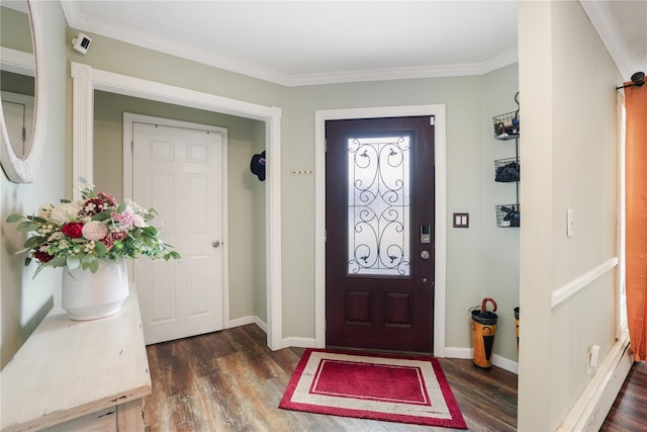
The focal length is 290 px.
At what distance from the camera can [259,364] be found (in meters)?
2.48

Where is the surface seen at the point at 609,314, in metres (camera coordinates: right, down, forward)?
(2.02, 0.69, 2.05)

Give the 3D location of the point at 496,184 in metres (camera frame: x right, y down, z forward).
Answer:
(1.44, -0.26, 2.40)

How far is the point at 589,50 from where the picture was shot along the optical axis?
1627 mm

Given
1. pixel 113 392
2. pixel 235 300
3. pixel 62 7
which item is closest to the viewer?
pixel 113 392

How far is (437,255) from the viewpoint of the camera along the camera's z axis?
101 inches

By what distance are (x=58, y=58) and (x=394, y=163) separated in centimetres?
238

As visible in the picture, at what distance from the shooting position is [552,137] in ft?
3.95

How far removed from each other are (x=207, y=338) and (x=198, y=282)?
1.91ft

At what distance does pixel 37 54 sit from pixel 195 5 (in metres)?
1.01

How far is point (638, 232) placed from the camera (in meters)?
2.07

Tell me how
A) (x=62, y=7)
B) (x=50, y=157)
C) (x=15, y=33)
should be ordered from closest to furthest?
(x=15, y=33) → (x=50, y=157) → (x=62, y=7)

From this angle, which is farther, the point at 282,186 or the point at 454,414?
the point at 282,186

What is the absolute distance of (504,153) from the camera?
92.2 inches

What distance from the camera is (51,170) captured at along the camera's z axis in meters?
1.44

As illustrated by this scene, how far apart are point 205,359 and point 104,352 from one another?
1.95 meters

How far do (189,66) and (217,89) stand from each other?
253 mm

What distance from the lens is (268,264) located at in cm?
274

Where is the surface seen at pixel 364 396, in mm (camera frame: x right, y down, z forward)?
(289, 1269, 2037)

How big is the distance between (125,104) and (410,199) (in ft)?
9.19

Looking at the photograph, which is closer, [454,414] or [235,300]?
[454,414]

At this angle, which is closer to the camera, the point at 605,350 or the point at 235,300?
the point at 605,350

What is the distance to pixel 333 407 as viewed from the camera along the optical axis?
6.29 feet
